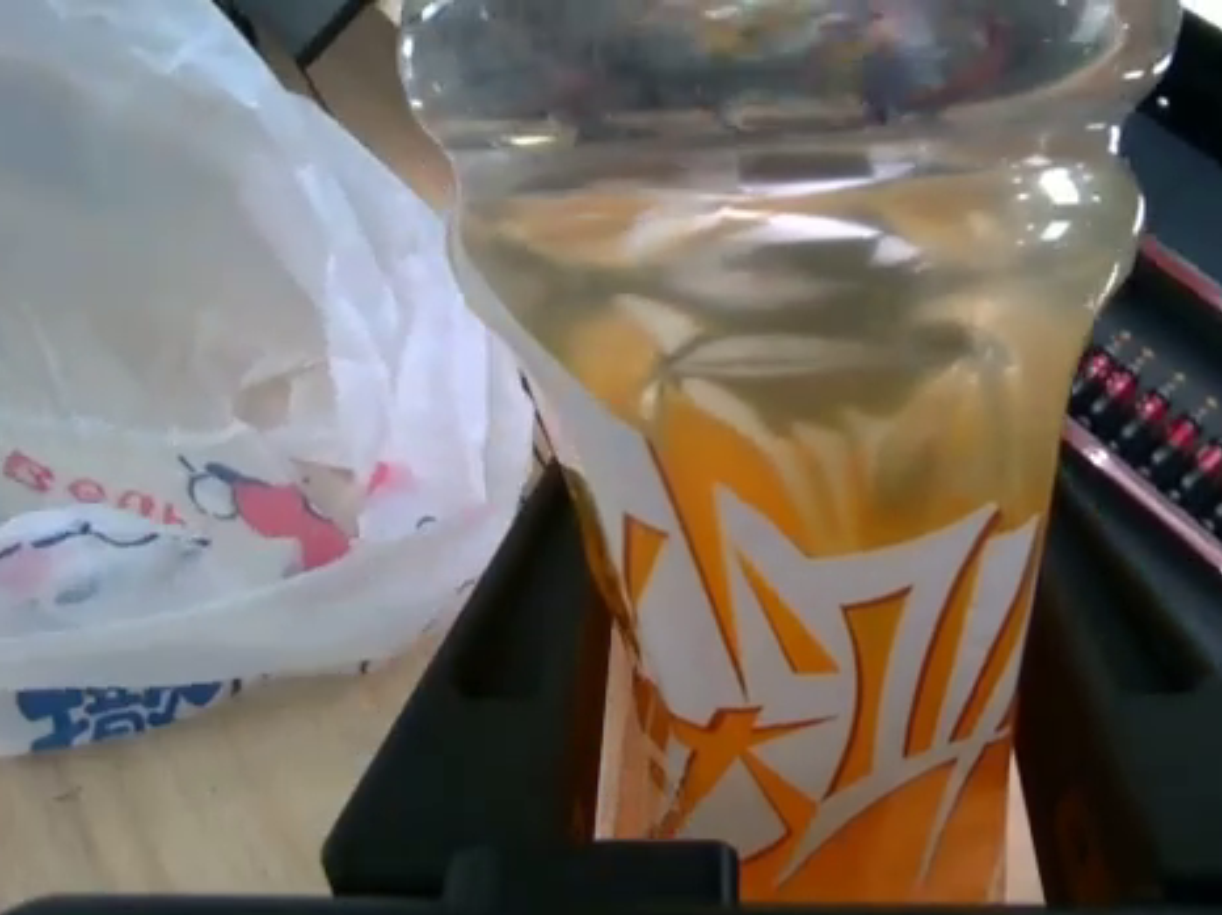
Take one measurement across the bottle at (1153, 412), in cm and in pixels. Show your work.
Physical size ≈ 20.3 cm
Opposite edges: (1124, 456), (1180, 374)
Size in the image = √((1180 - 1124)² + (456 - 374)²) = 99 px
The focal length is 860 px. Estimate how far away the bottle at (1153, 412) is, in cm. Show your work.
Depth = focal length · physical size / size in the image = 860 · 20.3 / 99 = 176.3 cm
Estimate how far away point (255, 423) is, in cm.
37.1
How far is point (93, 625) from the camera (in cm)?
18.9
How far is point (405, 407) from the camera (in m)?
0.362
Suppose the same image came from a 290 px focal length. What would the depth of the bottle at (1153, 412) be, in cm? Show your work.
Depth = focal length · physical size / size in the image = 290 · 20.3 / 99 = 59.5 cm
